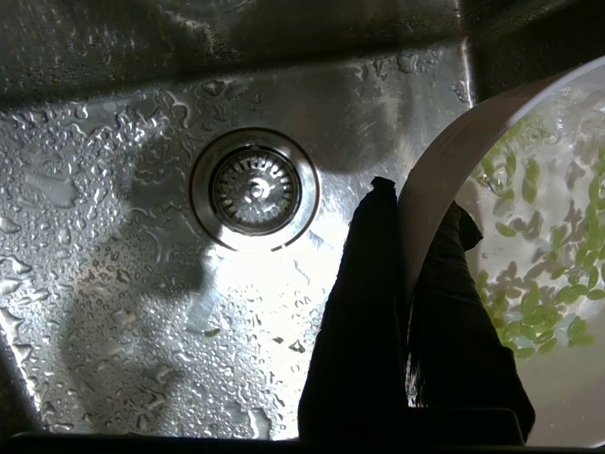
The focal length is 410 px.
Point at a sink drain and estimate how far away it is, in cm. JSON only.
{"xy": [253, 180], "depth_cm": 37.7}
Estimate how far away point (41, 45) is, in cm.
29.6
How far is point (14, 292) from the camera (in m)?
0.340
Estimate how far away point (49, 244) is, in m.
0.338
